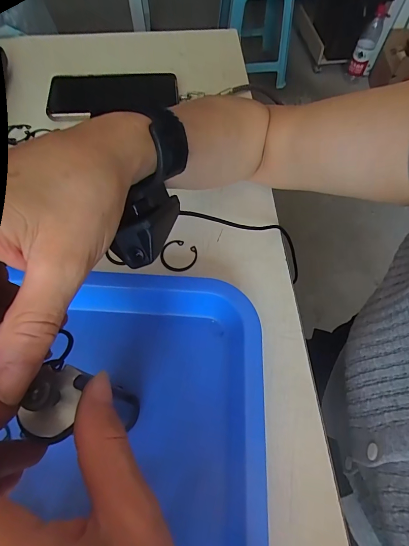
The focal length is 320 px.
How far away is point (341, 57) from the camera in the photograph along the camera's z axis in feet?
5.180

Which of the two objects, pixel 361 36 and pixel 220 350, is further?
pixel 361 36

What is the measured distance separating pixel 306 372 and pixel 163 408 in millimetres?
123

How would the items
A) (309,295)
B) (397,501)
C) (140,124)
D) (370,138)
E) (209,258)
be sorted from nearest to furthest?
(140,124) < (397,501) < (370,138) < (209,258) < (309,295)

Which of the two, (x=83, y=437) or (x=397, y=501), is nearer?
(x=83, y=437)

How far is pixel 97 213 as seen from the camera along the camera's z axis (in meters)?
0.135

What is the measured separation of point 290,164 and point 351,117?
0.208 feet

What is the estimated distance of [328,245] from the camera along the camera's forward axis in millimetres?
1178

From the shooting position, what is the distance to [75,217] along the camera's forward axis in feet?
0.420

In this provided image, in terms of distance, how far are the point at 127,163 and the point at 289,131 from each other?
0.642ft

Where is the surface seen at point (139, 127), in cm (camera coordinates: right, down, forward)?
(-3.3, -7.3, 16.3)

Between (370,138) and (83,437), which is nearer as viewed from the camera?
(83,437)

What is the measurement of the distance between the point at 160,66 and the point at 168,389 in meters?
0.477

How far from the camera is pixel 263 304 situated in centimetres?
30.5

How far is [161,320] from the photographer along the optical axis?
29.1 cm

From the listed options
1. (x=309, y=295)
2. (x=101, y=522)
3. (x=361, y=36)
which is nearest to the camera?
(x=101, y=522)

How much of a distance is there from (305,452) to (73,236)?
23.3 centimetres

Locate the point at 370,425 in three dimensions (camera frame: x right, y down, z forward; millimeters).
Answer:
(122, 112, 238)

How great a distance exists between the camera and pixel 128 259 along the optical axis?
0.657 ft

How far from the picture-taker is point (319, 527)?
227 mm

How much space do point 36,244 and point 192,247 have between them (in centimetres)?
21.0

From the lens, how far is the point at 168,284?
0.273 metres

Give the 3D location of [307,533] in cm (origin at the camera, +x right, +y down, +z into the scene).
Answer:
(7.1, 18.0, 22.4)
